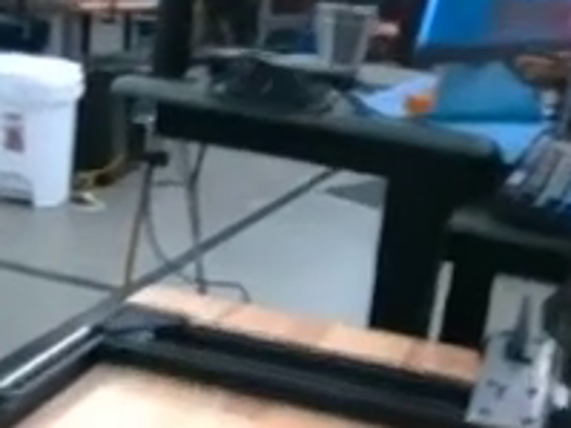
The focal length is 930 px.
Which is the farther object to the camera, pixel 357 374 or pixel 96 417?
pixel 357 374

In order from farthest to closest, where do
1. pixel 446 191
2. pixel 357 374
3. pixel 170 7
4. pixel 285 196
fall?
1. pixel 285 196
2. pixel 170 7
3. pixel 446 191
4. pixel 357 374

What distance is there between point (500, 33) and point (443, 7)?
6.25 inches

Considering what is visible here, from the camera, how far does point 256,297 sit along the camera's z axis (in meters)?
3.236

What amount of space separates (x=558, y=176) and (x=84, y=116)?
11.062 feet

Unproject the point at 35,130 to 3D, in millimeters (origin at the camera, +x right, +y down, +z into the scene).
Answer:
(-1038, -337, 3945)

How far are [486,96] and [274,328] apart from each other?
1.519 ft

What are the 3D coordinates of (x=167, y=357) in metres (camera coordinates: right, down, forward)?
(-0.088, 0.108, 0.689)

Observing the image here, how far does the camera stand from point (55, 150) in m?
3.985

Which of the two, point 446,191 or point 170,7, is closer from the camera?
point 446,191

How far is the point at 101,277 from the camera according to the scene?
335.6 cm

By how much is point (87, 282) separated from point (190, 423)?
2.734 metres

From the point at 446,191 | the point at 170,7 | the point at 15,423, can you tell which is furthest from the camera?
the point at 170,7

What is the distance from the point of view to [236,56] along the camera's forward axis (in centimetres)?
117.8

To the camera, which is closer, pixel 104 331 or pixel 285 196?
pixel 104 331

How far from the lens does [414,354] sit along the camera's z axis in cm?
76.4

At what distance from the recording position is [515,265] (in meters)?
0.988

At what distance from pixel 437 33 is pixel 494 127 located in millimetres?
207

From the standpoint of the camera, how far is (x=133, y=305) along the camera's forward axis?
0.771 m

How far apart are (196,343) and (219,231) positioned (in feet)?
10.388

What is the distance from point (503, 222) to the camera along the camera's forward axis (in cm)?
99.3

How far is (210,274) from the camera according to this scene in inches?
134.61

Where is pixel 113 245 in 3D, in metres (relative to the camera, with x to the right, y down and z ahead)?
(-0.680, 0.131, 3.696)
